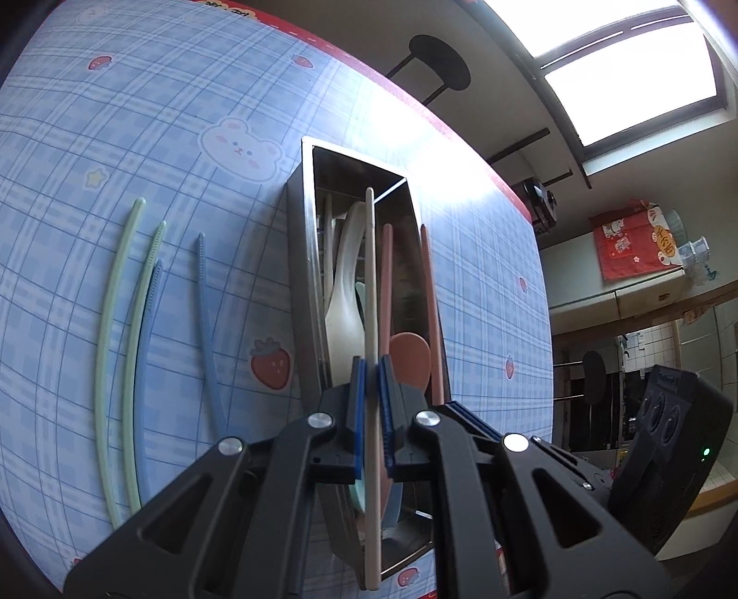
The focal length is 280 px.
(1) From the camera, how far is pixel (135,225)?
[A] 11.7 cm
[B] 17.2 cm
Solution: A
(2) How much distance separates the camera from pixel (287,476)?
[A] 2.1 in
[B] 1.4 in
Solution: A
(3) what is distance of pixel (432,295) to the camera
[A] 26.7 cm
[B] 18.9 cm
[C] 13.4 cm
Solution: B
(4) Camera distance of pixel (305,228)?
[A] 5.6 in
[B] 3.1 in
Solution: A
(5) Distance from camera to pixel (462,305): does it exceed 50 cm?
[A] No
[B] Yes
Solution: A
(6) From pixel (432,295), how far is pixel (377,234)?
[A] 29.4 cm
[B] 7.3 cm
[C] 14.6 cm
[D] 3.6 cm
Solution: B
